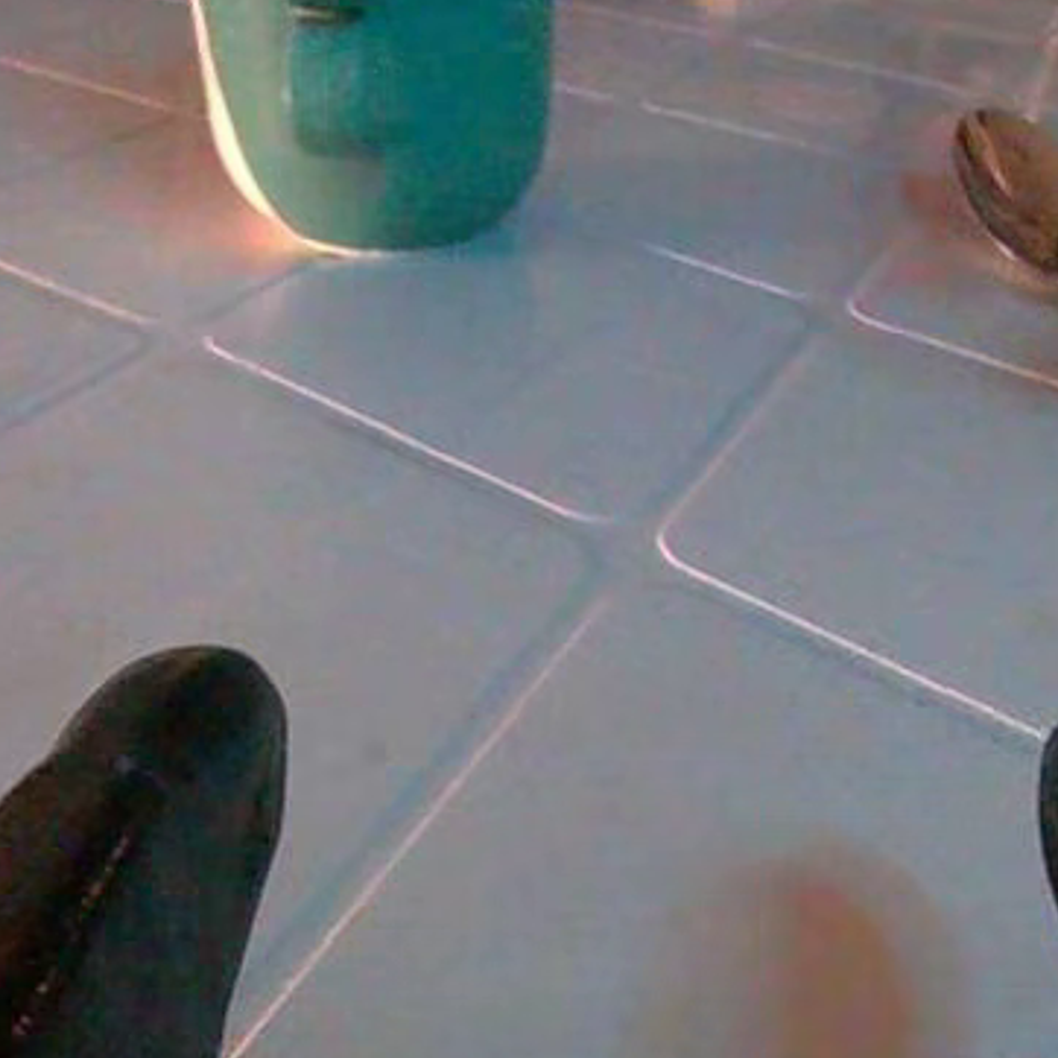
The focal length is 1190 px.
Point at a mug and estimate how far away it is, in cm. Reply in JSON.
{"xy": [378, 92], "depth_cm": 22.5}
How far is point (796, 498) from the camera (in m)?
0.198
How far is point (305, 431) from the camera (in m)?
0.209
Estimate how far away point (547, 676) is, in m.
0.161
